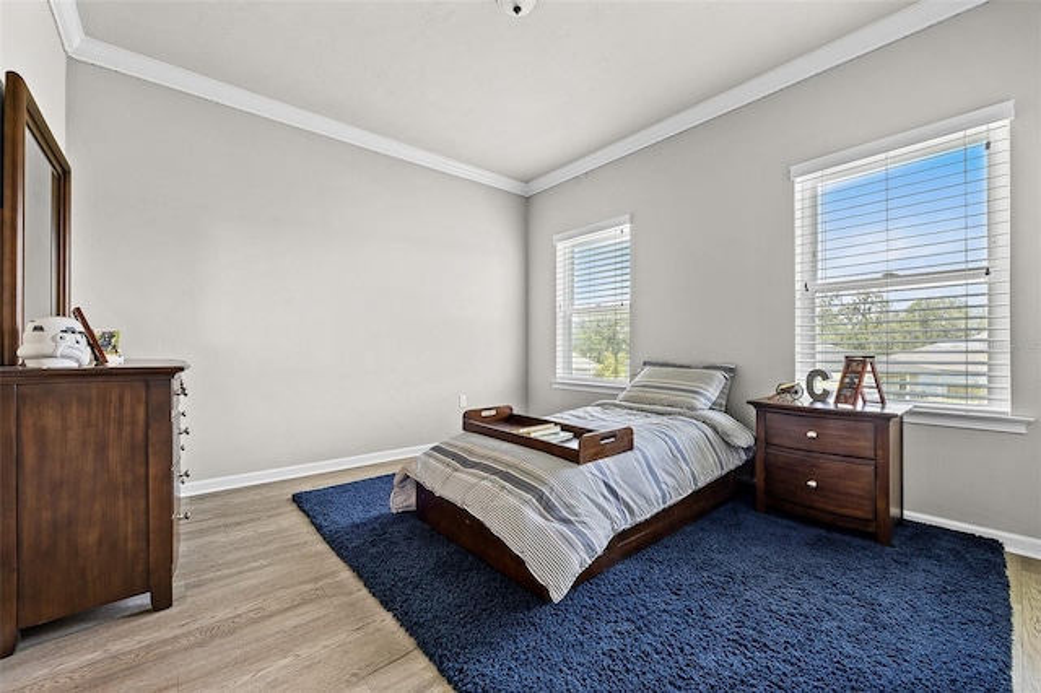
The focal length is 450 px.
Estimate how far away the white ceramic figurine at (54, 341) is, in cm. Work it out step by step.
Endpoints: (16, 352), (91, 352)
True size ≈ 26.4 cm
Size in the image = 91 − 16 = 75 px
Depth = focal length × true size / size in the image = 450 × 26.4 / 75 = 158.4 cm
